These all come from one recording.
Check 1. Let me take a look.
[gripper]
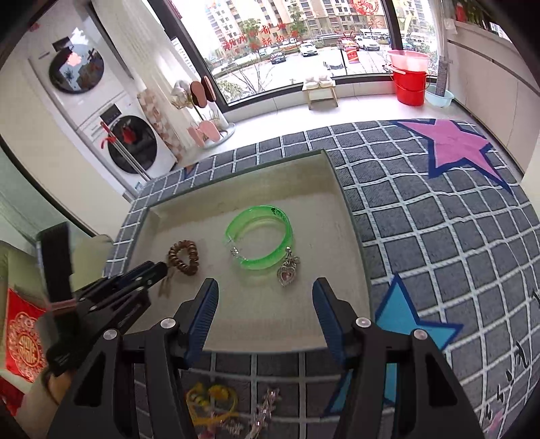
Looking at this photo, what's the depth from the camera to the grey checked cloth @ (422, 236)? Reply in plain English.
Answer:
Around 16.2 cm.
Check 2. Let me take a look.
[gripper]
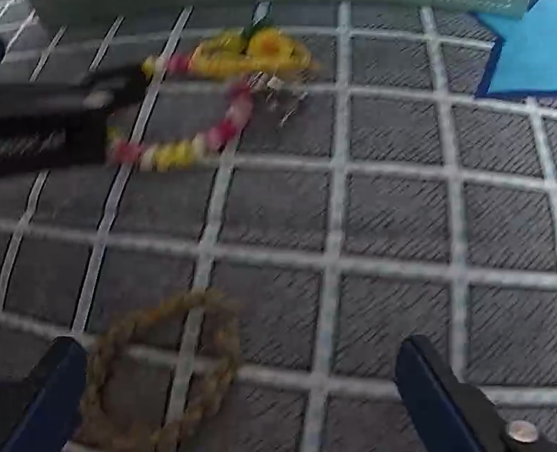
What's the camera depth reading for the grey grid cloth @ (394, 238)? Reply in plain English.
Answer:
Close to 14.5 cm.
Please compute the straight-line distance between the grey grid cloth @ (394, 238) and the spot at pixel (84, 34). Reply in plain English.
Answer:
About 20.8 cm.
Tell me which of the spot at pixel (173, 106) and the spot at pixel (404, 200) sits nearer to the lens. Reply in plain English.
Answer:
Going with the spot at pixel (404, 200).
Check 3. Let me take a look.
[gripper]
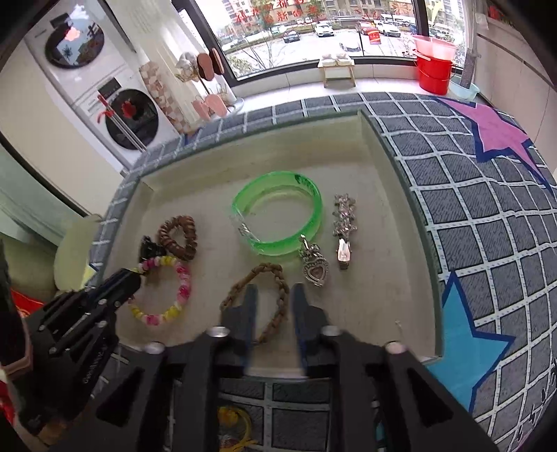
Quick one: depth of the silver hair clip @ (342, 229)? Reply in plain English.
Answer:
Looks like 14.4 cm.
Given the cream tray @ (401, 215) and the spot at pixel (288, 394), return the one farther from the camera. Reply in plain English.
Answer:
That would be the cream tray @ (401, 215).
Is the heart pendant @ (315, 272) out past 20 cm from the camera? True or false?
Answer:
False.
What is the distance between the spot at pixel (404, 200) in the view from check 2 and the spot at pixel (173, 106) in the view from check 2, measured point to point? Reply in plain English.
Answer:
Somewhere around 10.6 cm.
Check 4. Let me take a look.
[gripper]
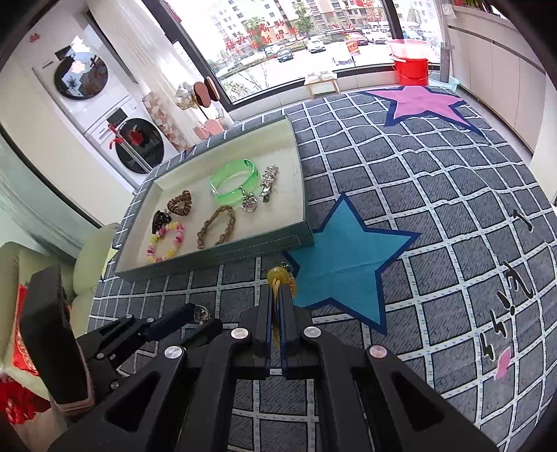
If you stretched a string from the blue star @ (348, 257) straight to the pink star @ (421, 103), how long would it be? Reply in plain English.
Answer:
It's about 30.9 cm.
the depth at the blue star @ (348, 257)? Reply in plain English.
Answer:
Estimated at 16.9 cm.
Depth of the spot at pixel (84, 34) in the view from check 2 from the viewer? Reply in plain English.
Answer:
22.4 cm or so.
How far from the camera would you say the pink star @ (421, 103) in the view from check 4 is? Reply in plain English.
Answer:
Looks like 23.6 cm.
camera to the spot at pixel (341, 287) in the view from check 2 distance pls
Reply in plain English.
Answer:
That's 14.0 cm.
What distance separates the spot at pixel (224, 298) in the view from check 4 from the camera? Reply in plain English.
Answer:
Close to 19.5 cm.
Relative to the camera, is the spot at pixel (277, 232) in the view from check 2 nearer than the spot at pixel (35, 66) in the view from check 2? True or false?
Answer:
True.
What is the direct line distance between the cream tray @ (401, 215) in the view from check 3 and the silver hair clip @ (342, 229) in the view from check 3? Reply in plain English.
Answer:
Straight line: 4.4 cm.
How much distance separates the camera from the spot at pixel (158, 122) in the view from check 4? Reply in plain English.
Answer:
It's about 147.3 cm away.
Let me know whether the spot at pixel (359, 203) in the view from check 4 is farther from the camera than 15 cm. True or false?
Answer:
True.
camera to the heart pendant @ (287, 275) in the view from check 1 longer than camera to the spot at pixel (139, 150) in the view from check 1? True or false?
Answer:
False.
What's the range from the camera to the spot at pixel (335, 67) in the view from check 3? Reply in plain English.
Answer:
It's roughly 116.2 cm from the lens.
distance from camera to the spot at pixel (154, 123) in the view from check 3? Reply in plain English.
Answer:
I'd estimate 130.2 cm.
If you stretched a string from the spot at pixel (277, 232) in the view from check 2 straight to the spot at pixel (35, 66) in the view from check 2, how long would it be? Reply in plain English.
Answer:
Somewhere around 18.4 cm.
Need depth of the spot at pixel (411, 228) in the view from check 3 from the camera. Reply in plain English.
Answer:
11.6 cm from the camera.
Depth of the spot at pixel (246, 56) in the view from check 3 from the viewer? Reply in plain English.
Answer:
Its depth is about 132.7 cm.
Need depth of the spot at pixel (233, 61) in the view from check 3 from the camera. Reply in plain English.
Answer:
It's 136.2 cm away.
